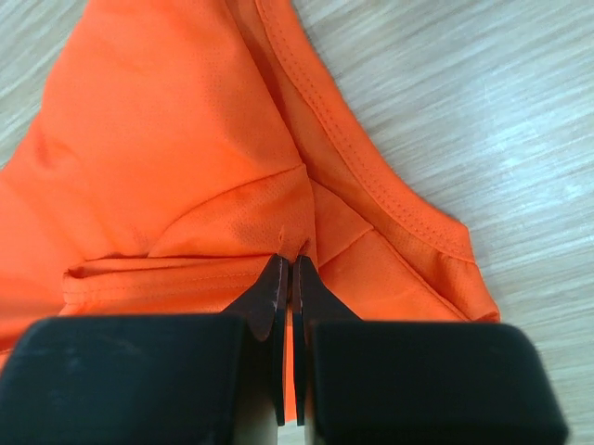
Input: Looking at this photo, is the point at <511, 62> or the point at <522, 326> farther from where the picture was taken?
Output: point at <522, 326>
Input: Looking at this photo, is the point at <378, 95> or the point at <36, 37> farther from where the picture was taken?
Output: point at <36, 37>
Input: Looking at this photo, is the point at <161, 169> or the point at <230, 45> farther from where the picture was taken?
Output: point at <161, 169>
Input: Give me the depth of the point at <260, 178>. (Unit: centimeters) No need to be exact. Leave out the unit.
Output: 16
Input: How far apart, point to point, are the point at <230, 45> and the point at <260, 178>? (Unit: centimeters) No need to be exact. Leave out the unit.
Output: 5
